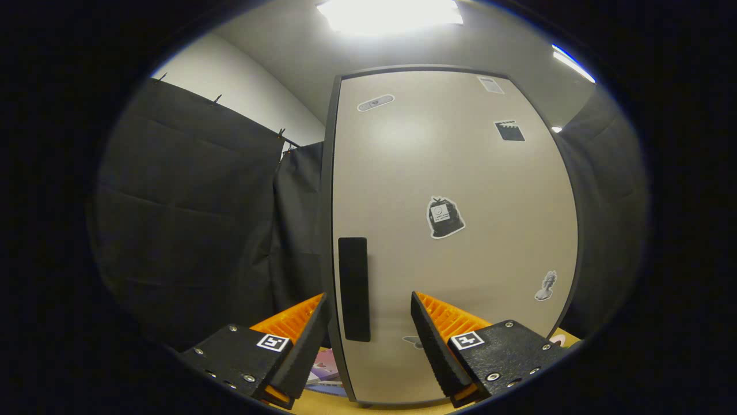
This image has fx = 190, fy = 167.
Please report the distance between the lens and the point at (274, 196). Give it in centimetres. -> About 109.9 cm.
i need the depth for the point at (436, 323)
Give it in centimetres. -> It's roughly 9.7 cm from the lens.
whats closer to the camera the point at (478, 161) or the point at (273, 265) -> That would be the point at (478, 161).
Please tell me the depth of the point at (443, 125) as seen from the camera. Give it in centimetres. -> Roughly 22.2 cm.
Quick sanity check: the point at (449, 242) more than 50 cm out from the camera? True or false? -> False
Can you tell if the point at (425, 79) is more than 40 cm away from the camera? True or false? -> False
